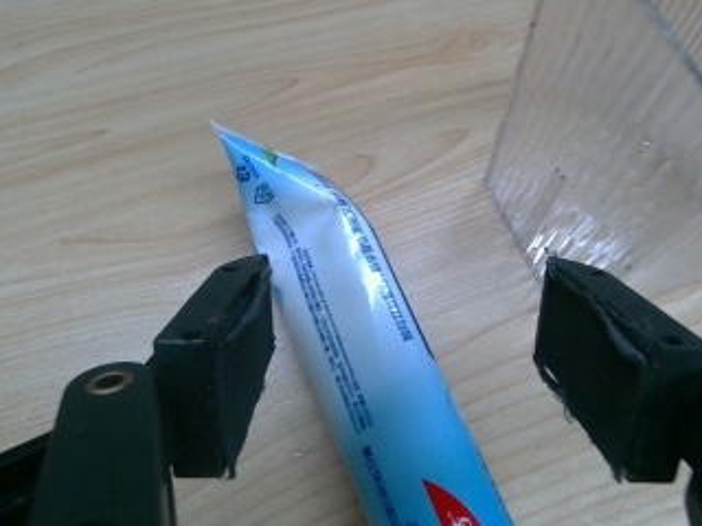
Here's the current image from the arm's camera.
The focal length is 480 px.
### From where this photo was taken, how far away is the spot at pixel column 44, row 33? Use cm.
26.5

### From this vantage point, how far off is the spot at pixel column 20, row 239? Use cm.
20.5

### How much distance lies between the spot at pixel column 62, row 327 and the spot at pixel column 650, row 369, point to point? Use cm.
19.6

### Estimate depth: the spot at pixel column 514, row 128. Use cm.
18.1

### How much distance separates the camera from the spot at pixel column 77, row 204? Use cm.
21.3

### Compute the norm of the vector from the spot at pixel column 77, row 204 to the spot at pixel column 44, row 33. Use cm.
12.3

